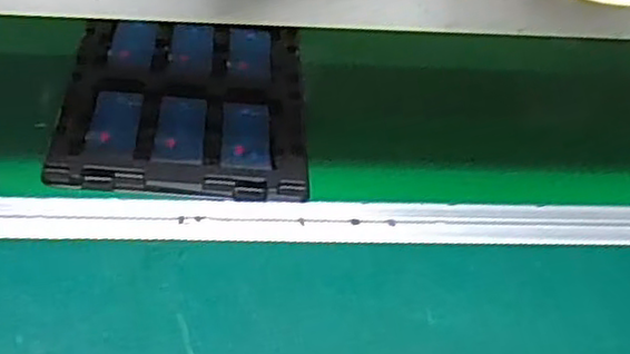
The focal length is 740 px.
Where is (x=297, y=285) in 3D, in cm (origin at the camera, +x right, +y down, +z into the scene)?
(-1.5, 7.8, 55.8)

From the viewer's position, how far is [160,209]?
0.594 m

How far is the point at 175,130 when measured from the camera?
647mm

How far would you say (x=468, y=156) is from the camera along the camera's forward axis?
1126 mm

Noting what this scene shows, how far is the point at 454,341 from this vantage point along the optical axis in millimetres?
552

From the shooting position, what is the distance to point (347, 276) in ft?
1.887

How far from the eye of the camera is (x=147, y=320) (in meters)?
0.514

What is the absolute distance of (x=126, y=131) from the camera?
637 mm

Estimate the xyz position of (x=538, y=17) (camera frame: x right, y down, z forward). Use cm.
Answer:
(15.1, -11.1, 52.5)

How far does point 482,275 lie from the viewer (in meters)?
0.602

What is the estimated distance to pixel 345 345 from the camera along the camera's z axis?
20.86 inches

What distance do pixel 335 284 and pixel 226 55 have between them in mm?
280

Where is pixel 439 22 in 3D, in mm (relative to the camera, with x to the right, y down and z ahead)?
(83, -106, 511)
